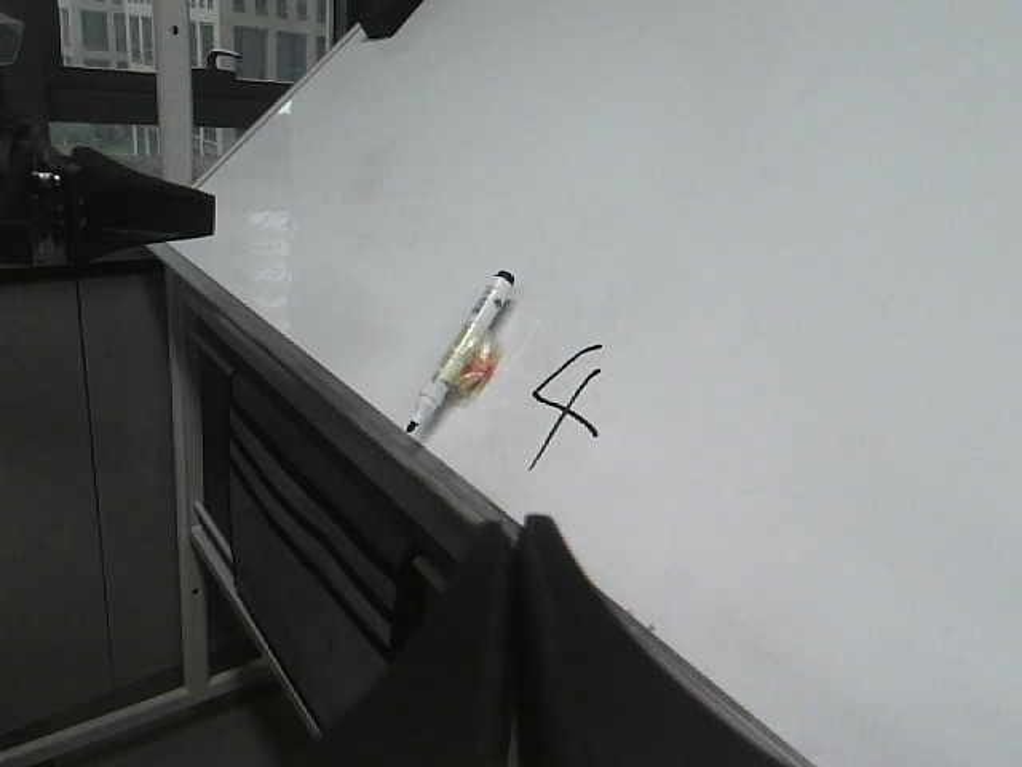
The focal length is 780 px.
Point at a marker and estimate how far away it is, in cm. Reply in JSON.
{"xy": [491, 302], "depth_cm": 52.6}
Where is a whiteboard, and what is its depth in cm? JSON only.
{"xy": [757, 198], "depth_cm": 48.5}
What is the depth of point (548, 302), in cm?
53.0
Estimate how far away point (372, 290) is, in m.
0.64
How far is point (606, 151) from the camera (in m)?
0.59
